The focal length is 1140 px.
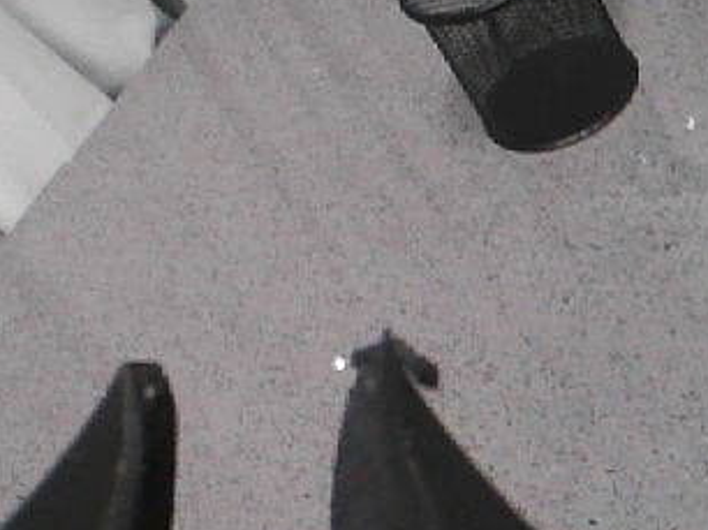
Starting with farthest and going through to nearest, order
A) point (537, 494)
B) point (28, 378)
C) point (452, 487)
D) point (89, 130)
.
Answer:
point (89, 130)
point (28, 378)
point (537, 494)
point (452, 487)

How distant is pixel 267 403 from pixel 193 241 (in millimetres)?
147

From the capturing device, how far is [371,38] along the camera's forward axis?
0.715m

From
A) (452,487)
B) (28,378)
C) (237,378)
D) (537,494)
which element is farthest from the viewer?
(28,378)

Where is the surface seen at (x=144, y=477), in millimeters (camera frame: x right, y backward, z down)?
(-18, -101, 18)

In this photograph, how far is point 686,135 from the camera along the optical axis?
0.535 meters

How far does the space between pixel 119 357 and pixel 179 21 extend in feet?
1.090

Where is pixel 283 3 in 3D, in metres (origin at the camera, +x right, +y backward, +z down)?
(-0.050, -0.799, -0.186)

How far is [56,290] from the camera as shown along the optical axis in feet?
2.313

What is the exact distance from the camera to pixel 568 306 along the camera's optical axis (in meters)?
0.506

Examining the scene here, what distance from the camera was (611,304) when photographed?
1.626 feet

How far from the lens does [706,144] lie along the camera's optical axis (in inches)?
20.70

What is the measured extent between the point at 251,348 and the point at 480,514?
50.2 cm

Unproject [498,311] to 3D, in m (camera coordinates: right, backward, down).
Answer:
(0.064, -0.523, 0.020)

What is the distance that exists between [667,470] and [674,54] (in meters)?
0.227

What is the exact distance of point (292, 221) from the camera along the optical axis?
2.082 feet

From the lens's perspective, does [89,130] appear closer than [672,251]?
No

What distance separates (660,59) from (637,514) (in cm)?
24.3

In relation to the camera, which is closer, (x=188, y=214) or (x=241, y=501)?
(x=241, y=501)

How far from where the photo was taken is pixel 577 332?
0.495 m

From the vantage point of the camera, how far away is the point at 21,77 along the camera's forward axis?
0.764 m

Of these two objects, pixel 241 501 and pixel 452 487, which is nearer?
pixel 452 487
